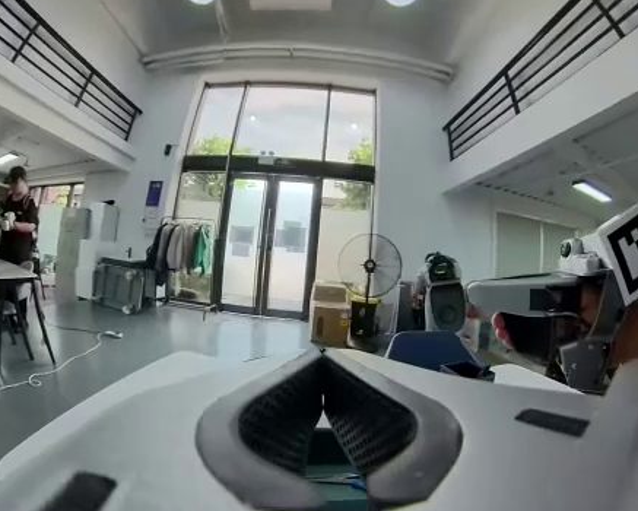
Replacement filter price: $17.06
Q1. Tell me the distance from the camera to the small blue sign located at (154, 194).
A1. Maybe 325 cm.

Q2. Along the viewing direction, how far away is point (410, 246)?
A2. Its depth is about 352 cm.

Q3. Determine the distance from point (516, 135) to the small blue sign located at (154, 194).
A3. Somewhere around 540 cm.

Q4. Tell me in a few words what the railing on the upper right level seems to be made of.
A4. Black-painted metal

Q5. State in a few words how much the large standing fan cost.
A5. Can't tell from the photo

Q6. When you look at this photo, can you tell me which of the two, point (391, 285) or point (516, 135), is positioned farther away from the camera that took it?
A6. Point (391, 285) is deeper.

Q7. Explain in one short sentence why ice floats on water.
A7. Ice floats because it is less dense than liquid water.

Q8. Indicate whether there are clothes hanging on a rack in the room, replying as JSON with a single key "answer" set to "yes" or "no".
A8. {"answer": "yes"}

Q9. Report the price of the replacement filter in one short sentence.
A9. The replacement filter costs $17.06.

